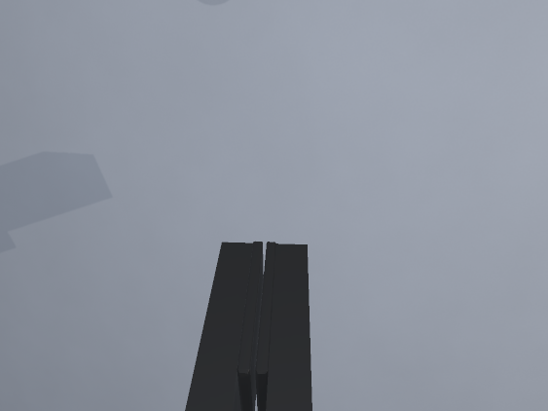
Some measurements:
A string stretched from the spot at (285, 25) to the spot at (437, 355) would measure 0.182 m.
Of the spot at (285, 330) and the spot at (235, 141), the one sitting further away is the spot at (235, 141).
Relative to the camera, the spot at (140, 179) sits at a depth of 0.222 m.
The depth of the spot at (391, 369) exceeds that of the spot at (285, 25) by 0.045 m.
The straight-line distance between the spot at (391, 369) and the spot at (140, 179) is 0.174 m.
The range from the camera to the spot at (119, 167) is 0.223 m.
